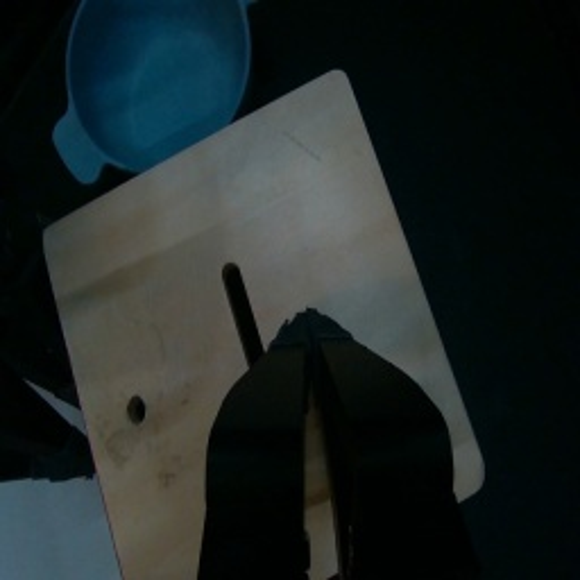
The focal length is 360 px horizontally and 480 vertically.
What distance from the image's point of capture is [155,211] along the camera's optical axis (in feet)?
0.48

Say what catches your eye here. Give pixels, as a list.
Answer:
- blue-grey bowl (161,80)

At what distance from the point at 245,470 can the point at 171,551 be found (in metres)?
0.09

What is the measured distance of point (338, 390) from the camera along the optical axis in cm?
8.9

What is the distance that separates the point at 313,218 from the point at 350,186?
0.058ft

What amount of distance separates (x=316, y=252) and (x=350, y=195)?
22 mm

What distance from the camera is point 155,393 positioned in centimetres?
13.9

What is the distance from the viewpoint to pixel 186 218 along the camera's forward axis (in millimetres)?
145

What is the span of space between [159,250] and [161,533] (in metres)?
0.08

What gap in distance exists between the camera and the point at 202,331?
0.14m

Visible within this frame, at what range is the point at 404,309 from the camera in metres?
0.14

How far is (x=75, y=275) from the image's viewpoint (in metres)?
0.14

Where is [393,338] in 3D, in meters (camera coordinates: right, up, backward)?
(0.040, -0.014, -0.139)

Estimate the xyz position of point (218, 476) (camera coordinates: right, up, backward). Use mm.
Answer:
(-14, -28, -71)

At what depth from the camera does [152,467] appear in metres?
0.14

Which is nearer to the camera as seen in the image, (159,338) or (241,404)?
(241,404)

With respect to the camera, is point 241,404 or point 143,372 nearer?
point 241,404
